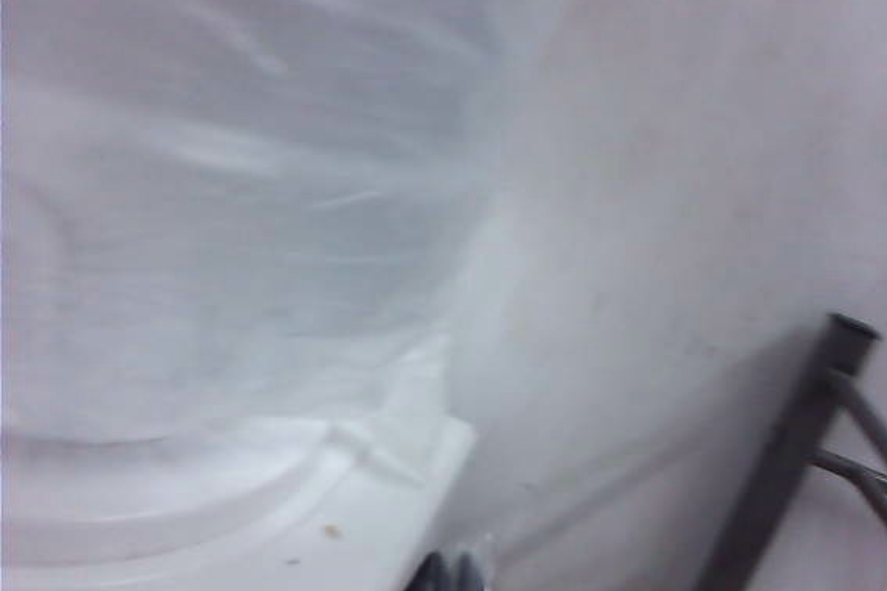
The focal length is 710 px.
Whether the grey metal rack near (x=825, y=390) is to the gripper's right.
yes
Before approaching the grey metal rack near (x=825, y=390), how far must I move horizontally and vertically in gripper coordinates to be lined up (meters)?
You'd move 0.160 meters to the right and 0.150 meters down.
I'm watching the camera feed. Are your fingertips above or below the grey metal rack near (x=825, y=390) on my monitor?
The fingertips appear below the grey metal rack near (x=825, y=390) in the camera image.
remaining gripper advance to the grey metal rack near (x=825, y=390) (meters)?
Something like 0.212 meters.
